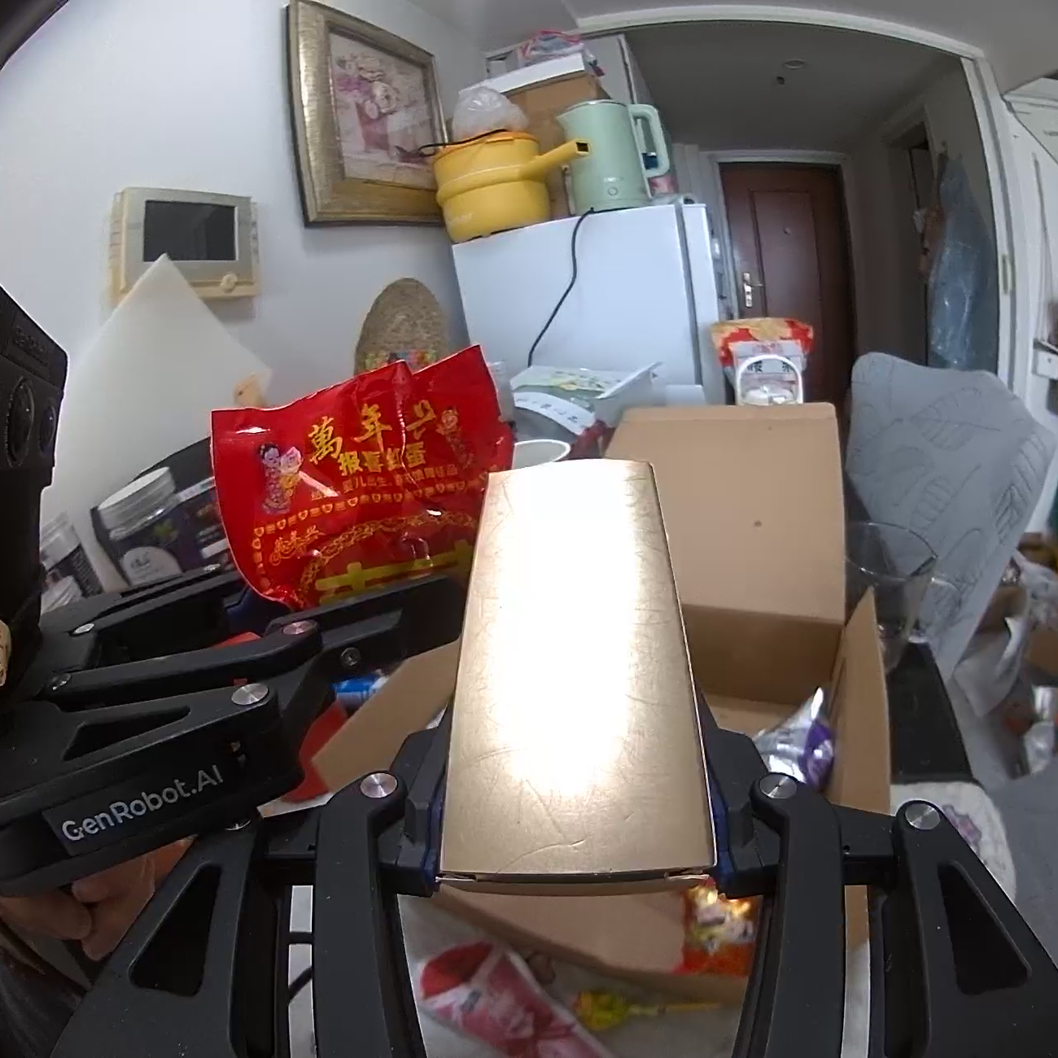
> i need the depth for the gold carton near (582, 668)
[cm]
9 cm.
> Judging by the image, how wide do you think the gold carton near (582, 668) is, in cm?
4 cm.
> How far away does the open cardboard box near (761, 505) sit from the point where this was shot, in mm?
381 mm.
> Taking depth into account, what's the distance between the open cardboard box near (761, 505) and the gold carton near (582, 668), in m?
0.33 m.
